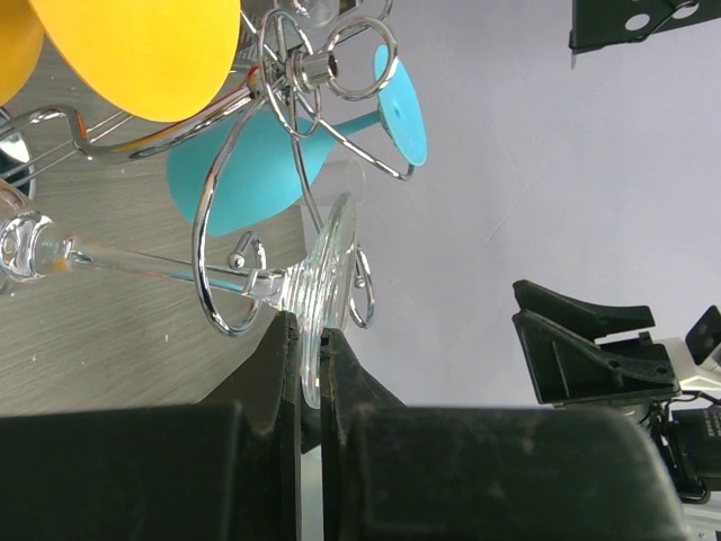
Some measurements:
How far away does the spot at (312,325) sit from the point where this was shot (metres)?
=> The estimated depth of the spot at (312,325) from the camera is 0.147 metres.
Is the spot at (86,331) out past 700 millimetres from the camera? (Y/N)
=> N
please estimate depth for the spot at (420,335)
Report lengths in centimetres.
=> From the viewpoint of this photo, the spot at (420,335) is 86.7 centimetres away.
